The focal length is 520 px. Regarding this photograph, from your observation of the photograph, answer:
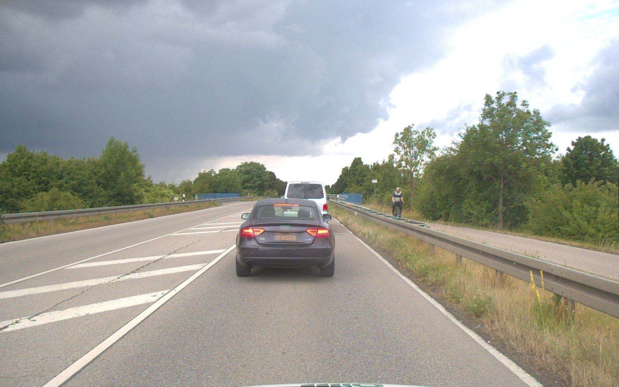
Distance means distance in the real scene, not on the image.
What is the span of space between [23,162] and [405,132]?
25862mm

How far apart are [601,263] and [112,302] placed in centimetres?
1034

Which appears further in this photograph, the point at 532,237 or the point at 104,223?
the point at 104,223

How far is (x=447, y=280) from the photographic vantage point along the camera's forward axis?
852 centimetres

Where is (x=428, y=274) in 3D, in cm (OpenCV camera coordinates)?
(200, 141, 915)

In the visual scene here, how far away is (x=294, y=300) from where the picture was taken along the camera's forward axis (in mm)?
8255

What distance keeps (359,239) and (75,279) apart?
409 inches

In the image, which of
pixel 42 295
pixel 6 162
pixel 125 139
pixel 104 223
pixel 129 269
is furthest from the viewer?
pixel 125 139

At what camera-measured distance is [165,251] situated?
1345cm

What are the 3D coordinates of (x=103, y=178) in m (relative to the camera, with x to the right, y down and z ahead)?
(-14.85, -0.82, 36.60)

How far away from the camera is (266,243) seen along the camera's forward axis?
8.76 metres

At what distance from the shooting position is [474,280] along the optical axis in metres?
7.75

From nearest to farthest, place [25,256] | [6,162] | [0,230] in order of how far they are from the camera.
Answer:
[25,256] → [0,230] → [6,162]

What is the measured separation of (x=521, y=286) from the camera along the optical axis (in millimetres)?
7195

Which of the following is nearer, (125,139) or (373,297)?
(373,297)

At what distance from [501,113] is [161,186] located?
3544 centimetres

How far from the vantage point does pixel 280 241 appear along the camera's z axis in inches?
344

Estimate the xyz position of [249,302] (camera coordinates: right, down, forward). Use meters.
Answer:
(-0.97, 1.57, 7.67)

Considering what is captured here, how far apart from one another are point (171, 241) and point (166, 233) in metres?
3.61

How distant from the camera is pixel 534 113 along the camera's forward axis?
75.2ft

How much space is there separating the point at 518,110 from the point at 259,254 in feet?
59.9

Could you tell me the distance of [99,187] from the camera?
34.9m

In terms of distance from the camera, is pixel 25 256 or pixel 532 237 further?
pixel 532 237
